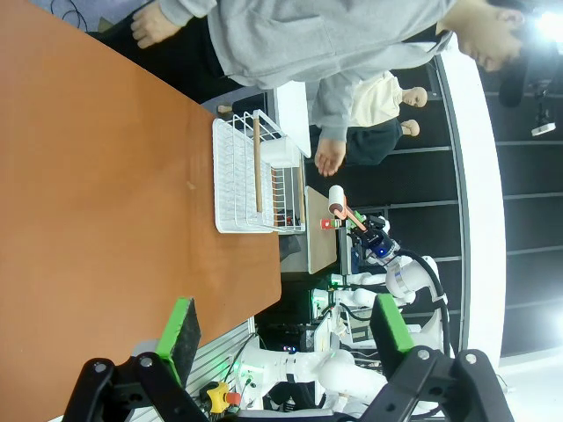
Q1. Identify the one closer to the camera: the surface at (129, 202) or the surface at (79, 37).
(A) the surface at (79, 37)
(B) the surface at (129, 202)
A1. A

Q2. What's the camera's distance to the surface at (203, 121)?
(A) 44.3cm
(B) 75.3cm
A2. B

Q3. In this image, which is closer: the surface at (215, 183) or the surface at (519, 297)?
(A) the surface at (215, 183)
(B) the surface at (519, 297)
A3. A

Q4. Report the point-to-point distance between the surface at (215, 183) and the surface at (325, 219).
(A) 179.6cm
(B) 667.3cm
(C) 346.2cm
(D) 93.2cm
A4. A

Q5. Quick sanity check: the surface at (482, 272) more than 140cm out from the camera?
(A) Yes
(B) No
A5. A

Q6. Find the depth of the surface at (325, 219).
(A) 128.8cm
(B) 251.5cm
A6. B

Q7. need distance the surface at (203, 121) to the surface at (482, 272)
(A) 362.7cm
(B) 751.9cm
A7. A

Q8. What distance separates the surface at (519, 297) from the surface at (129, 202)?
(A) 197.2cm
(B) 421.6cm
A8. B

